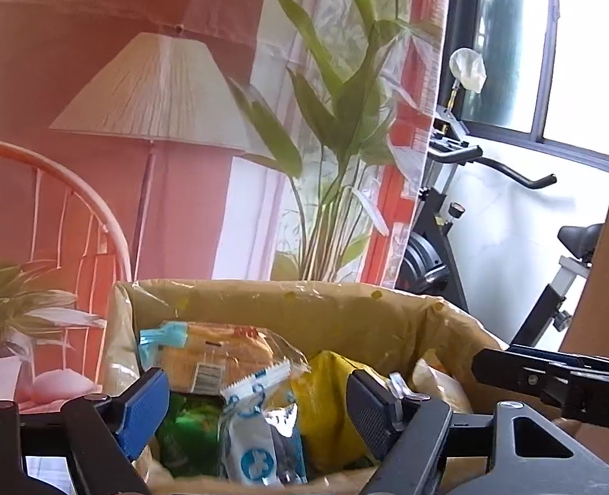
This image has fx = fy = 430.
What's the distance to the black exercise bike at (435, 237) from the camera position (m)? Looks like 1.394 m.
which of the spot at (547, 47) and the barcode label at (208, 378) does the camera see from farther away The spot at (547, 47) is the more distant one.
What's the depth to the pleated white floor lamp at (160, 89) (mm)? The pleated white floor lamp at (160, 89) sits about 424 mm away.
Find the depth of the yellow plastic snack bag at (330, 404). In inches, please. About 9.9 in from the camera.
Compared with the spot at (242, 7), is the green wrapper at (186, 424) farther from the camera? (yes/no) no
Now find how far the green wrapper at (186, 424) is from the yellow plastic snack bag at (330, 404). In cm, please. About 8.9 cm.
